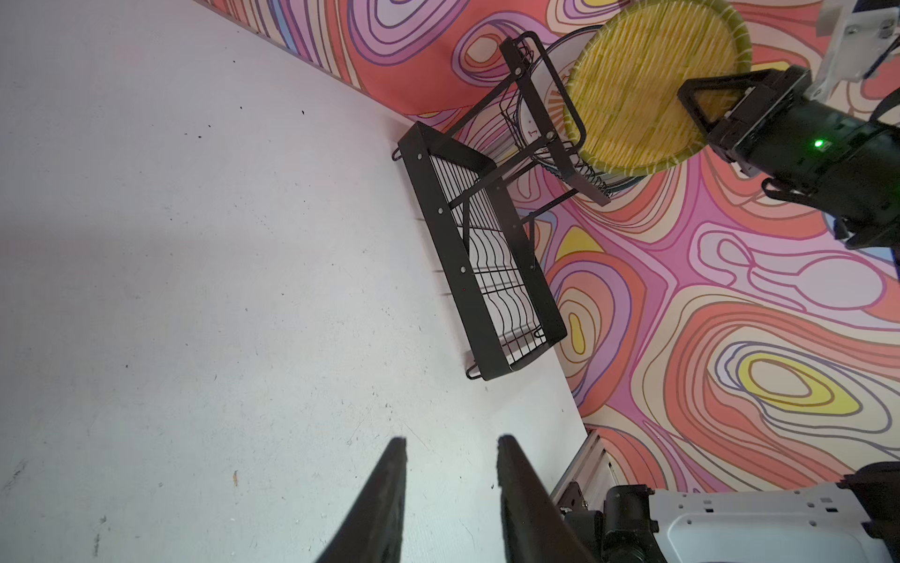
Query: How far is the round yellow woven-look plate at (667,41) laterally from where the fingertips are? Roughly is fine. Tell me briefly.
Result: 0.23 metres right, approximately.
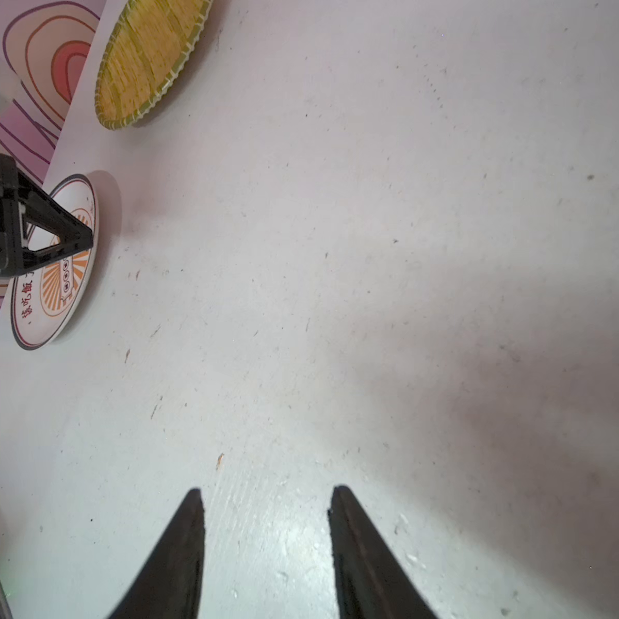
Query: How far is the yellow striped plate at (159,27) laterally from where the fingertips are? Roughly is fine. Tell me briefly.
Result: 0.11 metres left, approximately.
